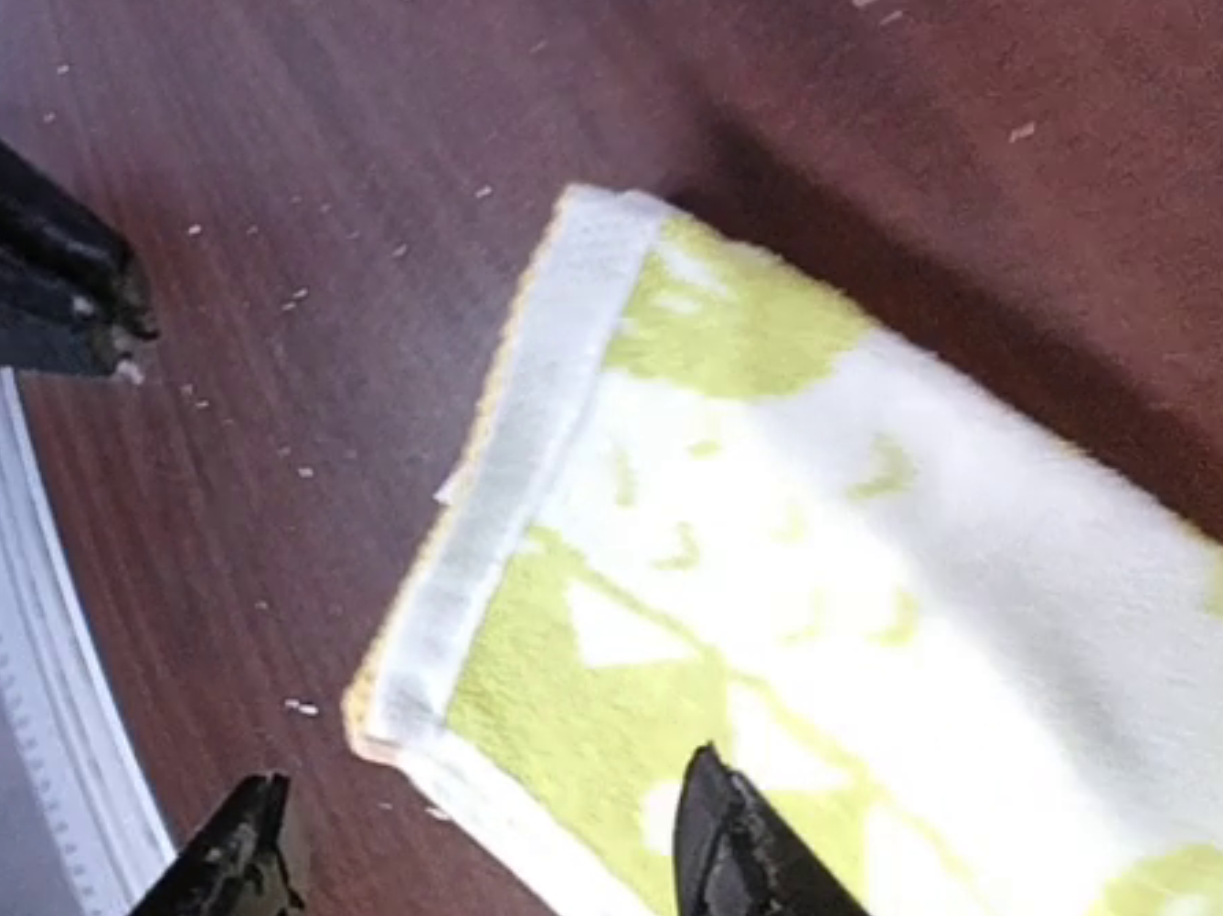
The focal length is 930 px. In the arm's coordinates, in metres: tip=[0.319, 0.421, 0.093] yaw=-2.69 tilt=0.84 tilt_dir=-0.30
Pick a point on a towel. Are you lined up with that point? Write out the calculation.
Towel: at (741, 522)
Spot straight below the gripper: (722, 698)
Error right in the image ≈ 0.006 m
Error up in the image ≈ 0.029 m
Image right, in the arm's axes = (cos(yaw), sin(yaw)) = (cos(-2.69), sin(-2.69)) = (-0.900, -0.436)
Image up, in the arm's axes = (-sin(yaw), cos(yaw)) = (0.436, -0.900)
Move = error right × image right + error up × image up = 0.006 × (-0.900, -0.436) + 0.029 × (0.436, -0.900) = (0.007, -0.029) m
New position = tip + move = (0.319, 0.421) + (0.007, -0.029) = (0.326, 0.392) m
Length of the move = √(0.007² + (-0.029)²) = 0.030 m
Lined up (within 0.02 m)? 0.030 ≥ 0.02, so no
